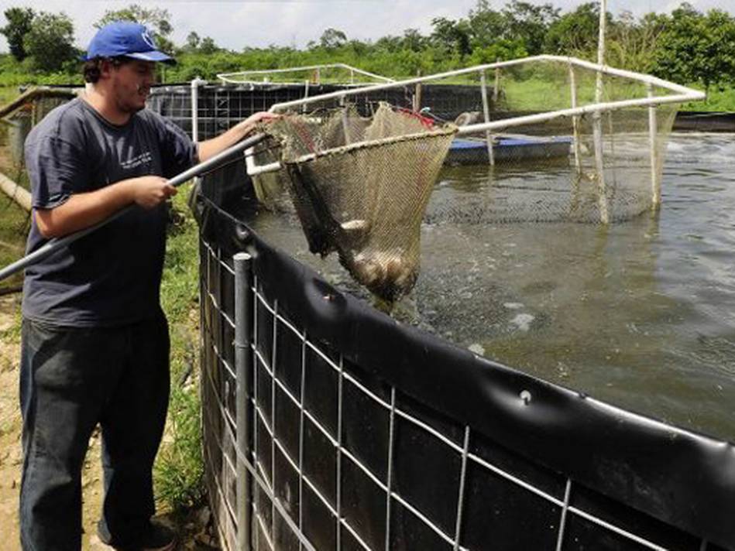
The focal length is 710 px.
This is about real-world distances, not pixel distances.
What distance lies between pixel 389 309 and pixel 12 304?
3.20 metres

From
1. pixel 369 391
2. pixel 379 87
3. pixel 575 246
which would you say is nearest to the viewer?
pixel 369 391

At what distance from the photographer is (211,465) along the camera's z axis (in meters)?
2.88

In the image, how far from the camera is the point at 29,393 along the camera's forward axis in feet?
7.72

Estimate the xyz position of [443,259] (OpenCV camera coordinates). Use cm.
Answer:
(60, -13, 564)

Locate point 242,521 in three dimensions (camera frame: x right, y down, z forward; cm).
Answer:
(-40, 79, 226)

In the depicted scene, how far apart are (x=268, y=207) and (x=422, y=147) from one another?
4.20 meters

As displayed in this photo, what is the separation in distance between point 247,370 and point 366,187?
1029 millimetres

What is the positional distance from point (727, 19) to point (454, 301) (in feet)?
101

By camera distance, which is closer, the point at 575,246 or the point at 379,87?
the point at 575,246

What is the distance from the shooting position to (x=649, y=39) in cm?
1922

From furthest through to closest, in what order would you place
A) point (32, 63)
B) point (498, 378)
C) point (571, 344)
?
point (32, 63) > point (571, 344) > point (498, 378)

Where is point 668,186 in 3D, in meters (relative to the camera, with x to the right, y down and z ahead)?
(3.71, -1.09, 8.93)

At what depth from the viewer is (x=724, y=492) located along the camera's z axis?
90 centimetres

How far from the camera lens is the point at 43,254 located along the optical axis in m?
2.19

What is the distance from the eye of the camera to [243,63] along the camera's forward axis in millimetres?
40338

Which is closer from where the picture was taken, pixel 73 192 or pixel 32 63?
pixel 73 192

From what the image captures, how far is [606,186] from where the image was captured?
699 cm

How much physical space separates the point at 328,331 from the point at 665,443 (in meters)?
0.79

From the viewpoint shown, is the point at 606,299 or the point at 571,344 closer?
the point at 571,344

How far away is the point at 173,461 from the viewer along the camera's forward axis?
3.29 metres

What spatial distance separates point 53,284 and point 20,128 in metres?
4.19

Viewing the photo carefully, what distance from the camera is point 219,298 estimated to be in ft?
8.23
